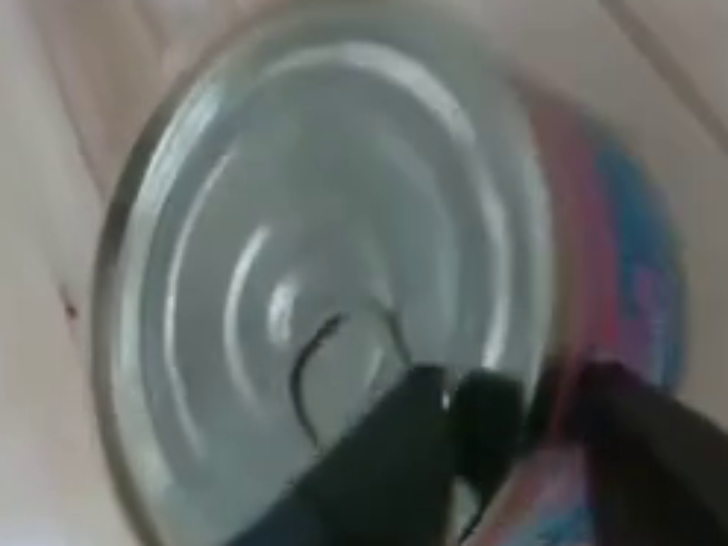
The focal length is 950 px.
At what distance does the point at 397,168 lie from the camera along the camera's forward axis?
119mm

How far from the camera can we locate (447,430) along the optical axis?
88mm

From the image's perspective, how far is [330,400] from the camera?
123mm

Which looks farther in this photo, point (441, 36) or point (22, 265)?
point (22, 265)

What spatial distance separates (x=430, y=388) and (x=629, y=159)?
0.203 ft

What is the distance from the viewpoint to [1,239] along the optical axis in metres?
0.276

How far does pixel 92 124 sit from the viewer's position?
25.1 centimetres

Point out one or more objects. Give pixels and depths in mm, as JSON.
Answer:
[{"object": "can", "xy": [333, 274], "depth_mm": 125}]

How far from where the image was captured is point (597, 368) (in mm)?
103

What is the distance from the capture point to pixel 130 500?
0.449 ft

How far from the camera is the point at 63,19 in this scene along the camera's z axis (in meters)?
0.268

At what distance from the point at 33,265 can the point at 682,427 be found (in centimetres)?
21.2

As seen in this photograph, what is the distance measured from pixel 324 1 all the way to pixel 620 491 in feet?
0.250

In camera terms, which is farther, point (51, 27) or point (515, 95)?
point (51, 27)

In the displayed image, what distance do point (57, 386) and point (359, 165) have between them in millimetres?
151

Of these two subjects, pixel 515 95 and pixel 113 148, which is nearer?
pixel 515 95

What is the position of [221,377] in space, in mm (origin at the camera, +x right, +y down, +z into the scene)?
(-19, 14, 134)

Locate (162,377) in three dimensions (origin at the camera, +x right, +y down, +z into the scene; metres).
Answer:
(-0.028, 0.015, 0.138)
